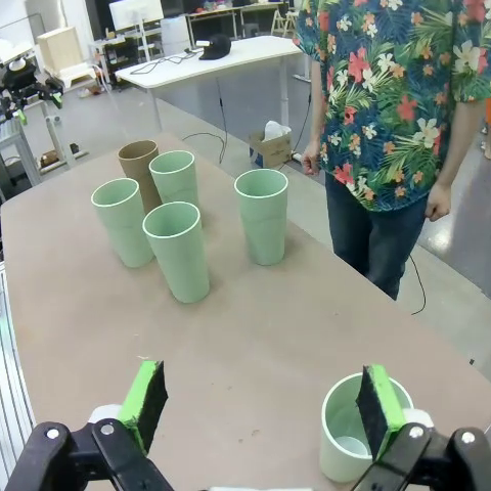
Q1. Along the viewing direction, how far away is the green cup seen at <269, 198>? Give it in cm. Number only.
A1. 56.2

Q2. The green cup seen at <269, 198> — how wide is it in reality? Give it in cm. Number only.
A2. 7.4

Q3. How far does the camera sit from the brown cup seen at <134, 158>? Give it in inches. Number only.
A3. 30.9

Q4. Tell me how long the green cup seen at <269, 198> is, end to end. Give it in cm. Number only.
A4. 17.2

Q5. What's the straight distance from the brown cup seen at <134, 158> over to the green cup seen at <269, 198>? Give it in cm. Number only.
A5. 38.4

